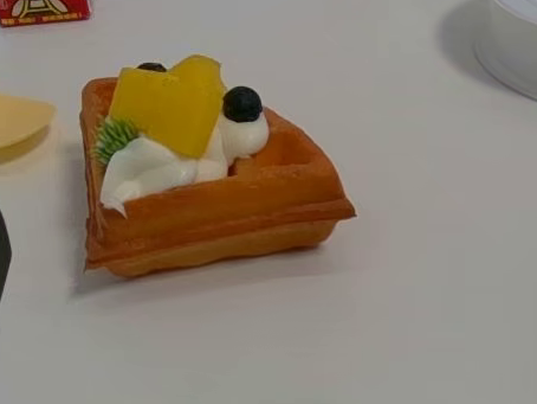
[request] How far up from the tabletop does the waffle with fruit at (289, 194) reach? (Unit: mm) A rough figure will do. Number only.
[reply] 34
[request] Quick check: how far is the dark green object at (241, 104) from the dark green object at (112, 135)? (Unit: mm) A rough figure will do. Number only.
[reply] 42
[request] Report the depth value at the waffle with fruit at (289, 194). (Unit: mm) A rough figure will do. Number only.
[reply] 238
